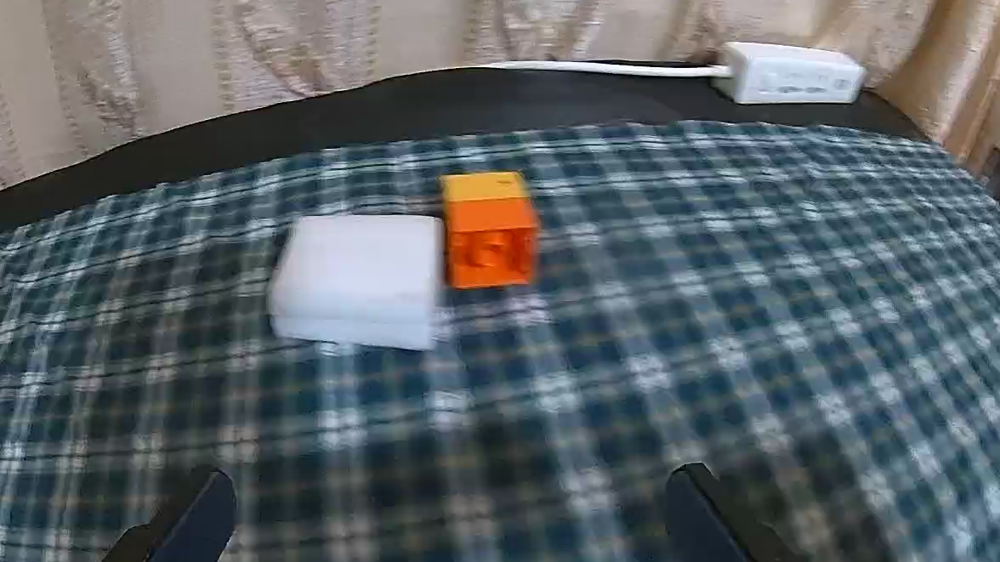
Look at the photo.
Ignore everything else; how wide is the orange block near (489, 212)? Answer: That'd be about 1.4 inches.
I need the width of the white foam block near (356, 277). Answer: Roughly 2.3 inches.
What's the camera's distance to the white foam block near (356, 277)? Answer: That's 7.1 inches.
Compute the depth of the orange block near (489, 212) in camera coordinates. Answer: Roughly 7.9 inches.
